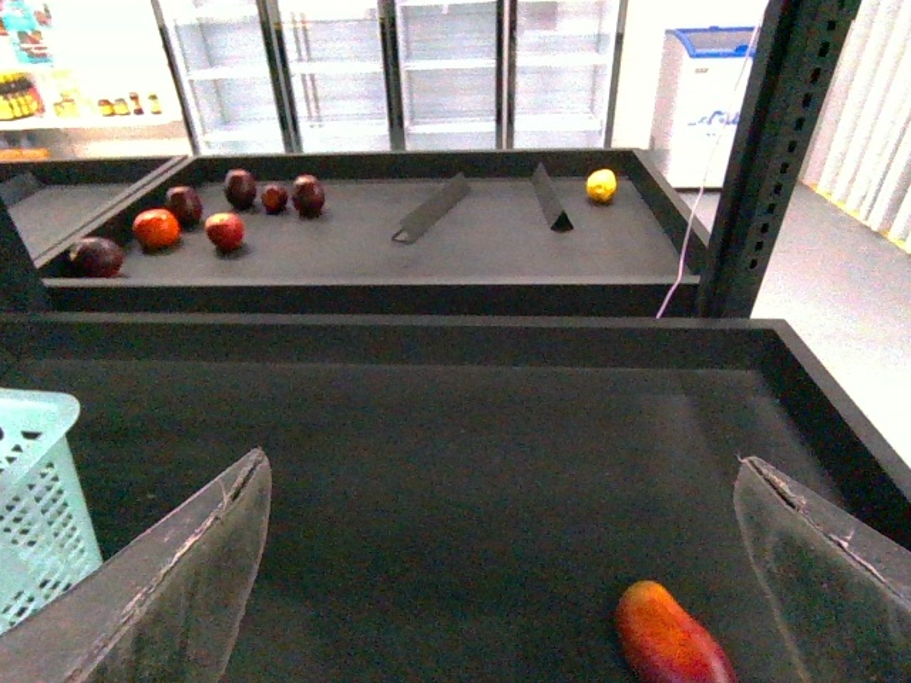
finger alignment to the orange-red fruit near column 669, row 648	15.4 centimetres to the right, 34.1 centimetres down
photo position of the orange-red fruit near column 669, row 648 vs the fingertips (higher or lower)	lower
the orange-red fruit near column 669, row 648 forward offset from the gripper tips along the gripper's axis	18.0 centimetres
